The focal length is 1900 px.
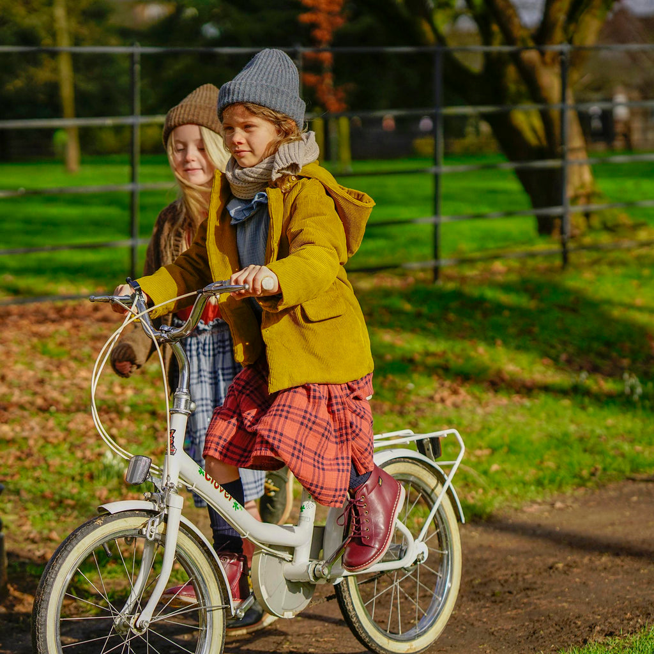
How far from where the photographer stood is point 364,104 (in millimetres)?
68125

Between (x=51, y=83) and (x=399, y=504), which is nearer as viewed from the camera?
(x=399, y=504)

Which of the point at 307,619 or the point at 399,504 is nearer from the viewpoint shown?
the point at 399,504

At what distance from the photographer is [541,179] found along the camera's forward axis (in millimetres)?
21187

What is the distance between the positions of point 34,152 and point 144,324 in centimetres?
7313

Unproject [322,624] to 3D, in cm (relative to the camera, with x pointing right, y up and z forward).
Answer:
(-2, -113, 721)

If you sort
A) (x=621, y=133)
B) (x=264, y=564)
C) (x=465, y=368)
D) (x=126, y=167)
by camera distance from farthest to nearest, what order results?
1. (x=621, y=133)
2. (x=126, y=167)
3. (x=465, y=368)
4. (x=264, y=564)

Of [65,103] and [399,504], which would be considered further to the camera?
[65,103]

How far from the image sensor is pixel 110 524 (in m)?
5.11

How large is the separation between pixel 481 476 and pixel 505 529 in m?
1.16

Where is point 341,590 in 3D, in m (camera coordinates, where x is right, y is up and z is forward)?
(0.05, -0.88, 6.30)

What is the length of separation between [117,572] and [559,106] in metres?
11.0

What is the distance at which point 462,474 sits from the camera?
10.1 m

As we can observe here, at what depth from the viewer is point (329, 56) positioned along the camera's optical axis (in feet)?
181

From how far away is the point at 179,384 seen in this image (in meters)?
5.39

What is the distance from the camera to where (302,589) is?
6.14 meters

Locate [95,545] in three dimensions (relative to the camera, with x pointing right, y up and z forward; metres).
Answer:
(-0.62, -0.58, 5.07)

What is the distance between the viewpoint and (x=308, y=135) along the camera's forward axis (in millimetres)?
5645

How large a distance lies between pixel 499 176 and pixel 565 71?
83.3 ft

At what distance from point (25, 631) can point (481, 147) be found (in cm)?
6852

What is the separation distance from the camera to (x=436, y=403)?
12172 mm

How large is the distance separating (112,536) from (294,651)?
1.75 meters

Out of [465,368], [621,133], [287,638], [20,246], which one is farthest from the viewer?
[621,133]
